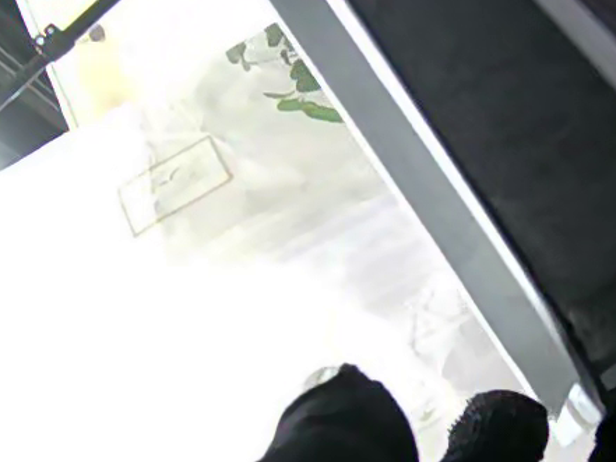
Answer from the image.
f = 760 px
Query: i need the depth for the spot at (175, 187)
Measure in inches. Roughly is fine. Answer in JSON.
Result: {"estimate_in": 38}
Query: What's the z-distance of the spot at (7, 364) from the camera, in inches? Roughly is fine. Answer in JSON.
Result: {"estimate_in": 36}
Query: Give me the range from the camera to the spot at (264, 246). Measure in inches. Roughly is fine. Answer in JSON.
Result: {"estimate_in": 34}
Query: Along the optical axis, what's the offset from the spot at (196, 222) to the spot at (98, 129), in inches? Roughly is fine. Answer in JSON.
Result: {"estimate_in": 7}
